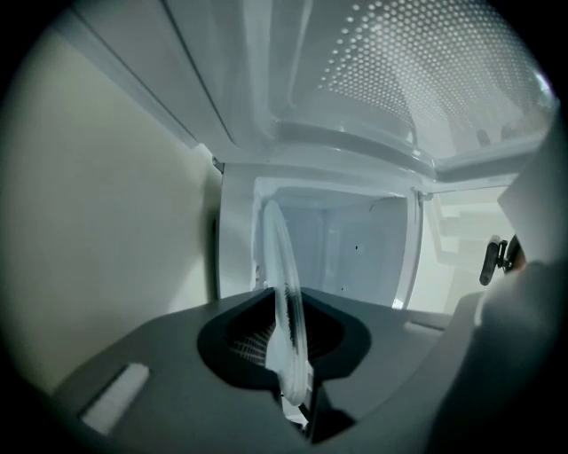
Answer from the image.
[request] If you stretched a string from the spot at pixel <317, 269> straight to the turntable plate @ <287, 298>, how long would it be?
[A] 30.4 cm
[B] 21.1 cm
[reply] [A] 30.4 cm
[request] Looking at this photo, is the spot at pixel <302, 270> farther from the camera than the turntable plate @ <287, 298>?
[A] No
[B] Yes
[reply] [B] Yes
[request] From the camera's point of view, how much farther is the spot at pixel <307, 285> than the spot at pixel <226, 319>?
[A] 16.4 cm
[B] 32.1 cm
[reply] [B] 32.1 cm
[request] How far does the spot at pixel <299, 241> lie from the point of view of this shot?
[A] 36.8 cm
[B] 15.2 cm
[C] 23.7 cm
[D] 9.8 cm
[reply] [A] 36.8 cm
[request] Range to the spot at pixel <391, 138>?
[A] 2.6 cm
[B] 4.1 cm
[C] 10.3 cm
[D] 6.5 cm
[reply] [D] 6.5 cm
